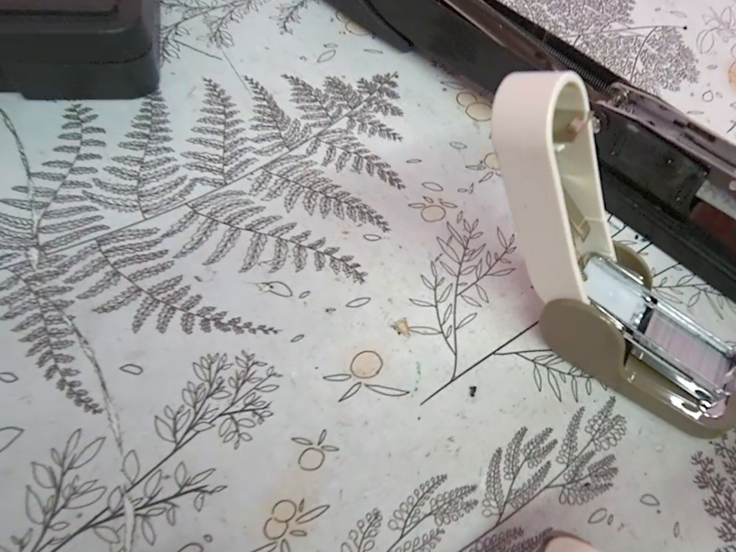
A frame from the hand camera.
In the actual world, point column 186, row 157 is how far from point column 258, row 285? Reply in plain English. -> That's roughly 5.1 centimeters.
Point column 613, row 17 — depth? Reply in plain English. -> 26.4 centimeters or so.
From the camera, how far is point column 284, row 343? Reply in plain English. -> Looks like 17.2 centimeters.
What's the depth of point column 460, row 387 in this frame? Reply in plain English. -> About 16.4 centimeters.
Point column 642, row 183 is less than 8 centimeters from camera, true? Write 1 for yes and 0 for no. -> 0
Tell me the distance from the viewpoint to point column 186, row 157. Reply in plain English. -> The depth is 20.7 centimeters.
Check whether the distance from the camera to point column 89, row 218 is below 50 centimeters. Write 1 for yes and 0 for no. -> 1
